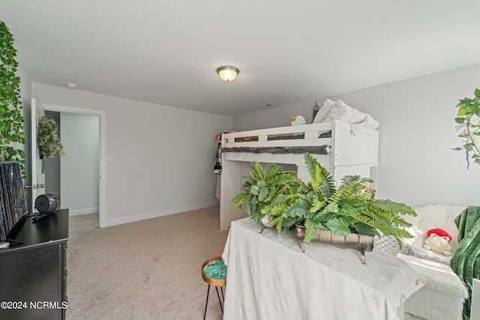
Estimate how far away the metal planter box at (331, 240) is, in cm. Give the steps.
Opposite edges: (295, 235), (372, 251)
Actual span ≈ 38.5 cm
Span in pixels = √((372 − 295)² + (251 − 235)²) = 79 px
Focal length ≈ 200 px
Depth = focal length × actual span / span in pixels = 200 × 38.5 / 79 = 97.5 cm
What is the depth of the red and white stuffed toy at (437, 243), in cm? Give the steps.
Opposite edges: (422, 246), (451, 246)
Actual span ≈ 27.0 cm
Span in pixels = 451 − 422 = 29 px
Depth = focal length × actual span / span in pixels = 200 × 27.0 / 29 = 186.2 cm
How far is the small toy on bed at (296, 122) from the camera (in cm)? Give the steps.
Opposite edges: (298, 115), (298, 135)
Actual span ≈ 24.0 cm
Span in pixels = 135 − 115 = 20 px
Depth = focal length × actual span / span in pixels = 200 × 24.0 / 20 = 240.0 cm
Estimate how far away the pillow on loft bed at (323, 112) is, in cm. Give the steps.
Opposite edges: (331, 99), (315, 123)
Actual span ≈ 32.2 cm
Span in pixels = √((331 − 315)² + (123 − 99)²) = 29 px
Depth = focal length × actual span / span in pixels = 200 × 32.2 / 29 = 222.1 cm
